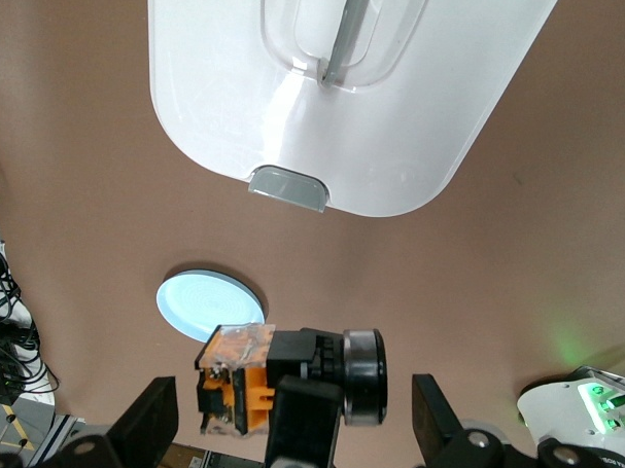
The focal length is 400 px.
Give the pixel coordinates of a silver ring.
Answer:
(357, 378)

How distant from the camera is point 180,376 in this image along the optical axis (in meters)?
0.887

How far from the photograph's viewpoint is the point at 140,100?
469 millimetres

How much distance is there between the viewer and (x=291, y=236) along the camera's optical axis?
22.47 inches

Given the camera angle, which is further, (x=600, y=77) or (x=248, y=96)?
(x=600, y=77)

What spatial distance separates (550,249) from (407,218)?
0.198 m

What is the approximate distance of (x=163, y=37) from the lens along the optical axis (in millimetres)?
268

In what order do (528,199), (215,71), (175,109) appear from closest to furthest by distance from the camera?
(215,71) < (175,109) < (528,199)

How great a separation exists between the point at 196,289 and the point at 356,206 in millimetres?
429

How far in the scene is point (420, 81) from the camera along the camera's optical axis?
10.49 inches

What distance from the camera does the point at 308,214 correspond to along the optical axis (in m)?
0.541

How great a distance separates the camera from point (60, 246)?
0.656 m

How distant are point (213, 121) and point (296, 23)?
0.311ft

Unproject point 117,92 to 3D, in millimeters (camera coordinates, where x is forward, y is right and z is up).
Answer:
(467, -226, 165)

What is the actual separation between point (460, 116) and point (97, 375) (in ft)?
3.270

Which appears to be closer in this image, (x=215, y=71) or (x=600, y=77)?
(x=215, y=71)

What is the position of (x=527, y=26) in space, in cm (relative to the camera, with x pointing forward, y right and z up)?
(23.9, 13.1, 12.7)

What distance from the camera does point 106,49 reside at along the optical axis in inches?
17.20
